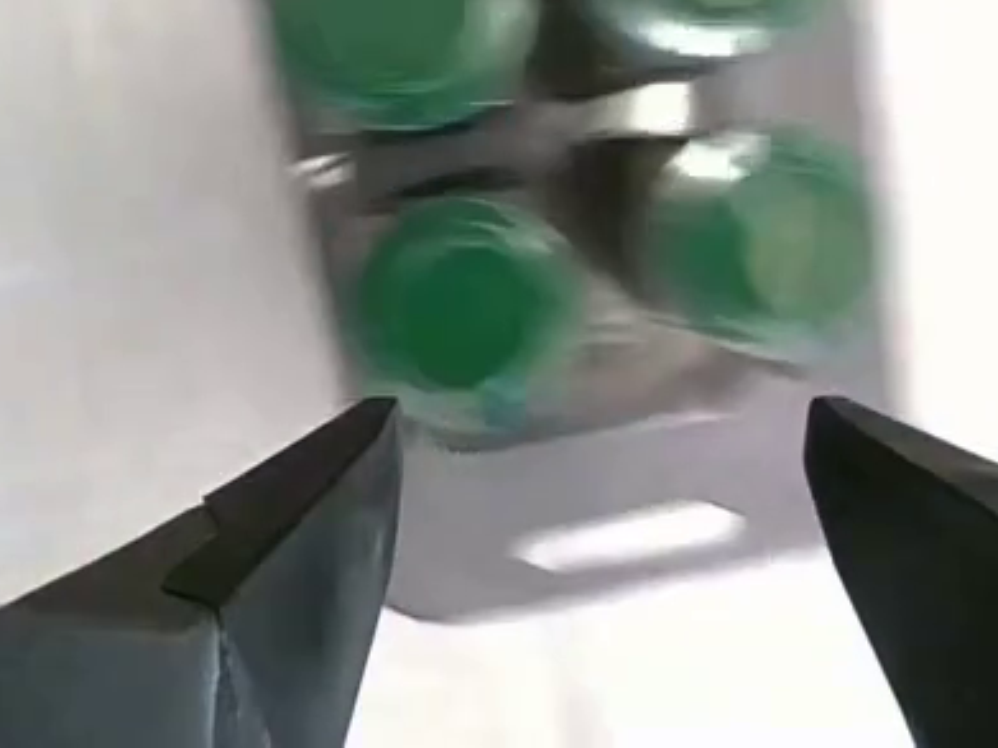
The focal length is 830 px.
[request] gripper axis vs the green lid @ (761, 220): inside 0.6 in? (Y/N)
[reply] N
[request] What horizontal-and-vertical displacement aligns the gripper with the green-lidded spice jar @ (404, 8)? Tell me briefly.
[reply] Jog 1 in left and 2 in up.
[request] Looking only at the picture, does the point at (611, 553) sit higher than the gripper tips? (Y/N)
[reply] N.
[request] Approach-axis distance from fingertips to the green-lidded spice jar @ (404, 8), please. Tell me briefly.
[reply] Around 2 in to go.
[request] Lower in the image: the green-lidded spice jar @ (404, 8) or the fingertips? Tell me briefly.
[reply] The fingertips are lower in the image.
